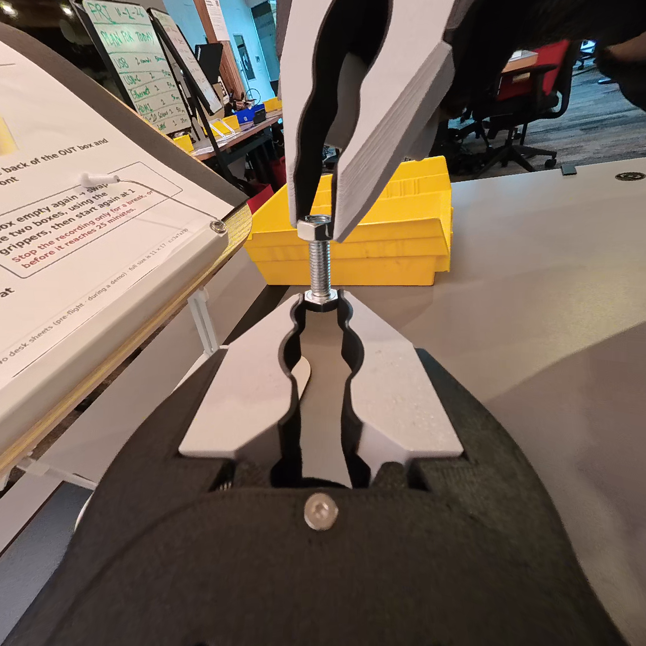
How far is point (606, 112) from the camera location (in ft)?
8.655

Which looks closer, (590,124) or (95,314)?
(95,314)

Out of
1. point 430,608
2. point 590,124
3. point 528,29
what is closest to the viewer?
point 430,608

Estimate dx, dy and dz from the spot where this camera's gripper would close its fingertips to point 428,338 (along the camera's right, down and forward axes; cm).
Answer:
(11.9, 3.3, 15.4)

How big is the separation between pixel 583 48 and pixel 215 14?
5.245 metres

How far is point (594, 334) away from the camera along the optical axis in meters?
0.262

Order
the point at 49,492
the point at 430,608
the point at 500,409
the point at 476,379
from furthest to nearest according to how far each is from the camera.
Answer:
the point at 49,492 → the point at 476,379 → the point at 500,409 → the point at 430,608

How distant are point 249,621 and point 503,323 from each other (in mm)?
334

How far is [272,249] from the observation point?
0.396 metres

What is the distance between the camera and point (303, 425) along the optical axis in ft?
0.874

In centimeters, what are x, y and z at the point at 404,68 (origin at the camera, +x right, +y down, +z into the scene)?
(2.5, -7.8, 8.3)

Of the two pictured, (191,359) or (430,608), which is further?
(191,359)

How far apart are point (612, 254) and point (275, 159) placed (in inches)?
138.71

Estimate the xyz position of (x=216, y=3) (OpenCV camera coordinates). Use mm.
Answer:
(-1240, -3719, 3155)

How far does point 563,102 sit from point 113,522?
8.651 ft

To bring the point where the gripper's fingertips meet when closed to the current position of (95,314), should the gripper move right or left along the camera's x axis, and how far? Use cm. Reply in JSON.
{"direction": "left", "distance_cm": 12.7}

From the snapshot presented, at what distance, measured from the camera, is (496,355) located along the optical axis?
0.271 m

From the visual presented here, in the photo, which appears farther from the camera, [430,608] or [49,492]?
[49,492]

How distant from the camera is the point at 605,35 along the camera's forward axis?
136mm

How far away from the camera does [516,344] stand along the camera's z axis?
274 mm

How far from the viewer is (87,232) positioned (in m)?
0.174

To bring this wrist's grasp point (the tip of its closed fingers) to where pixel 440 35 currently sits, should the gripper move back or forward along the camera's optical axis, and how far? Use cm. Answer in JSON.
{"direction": "back", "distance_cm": 7.4}

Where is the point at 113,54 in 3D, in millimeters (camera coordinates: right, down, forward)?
(-616, -790, 797)

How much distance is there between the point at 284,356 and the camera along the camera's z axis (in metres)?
0.094

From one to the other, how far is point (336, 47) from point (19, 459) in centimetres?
22.1

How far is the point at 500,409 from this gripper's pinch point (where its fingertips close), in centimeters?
19.5
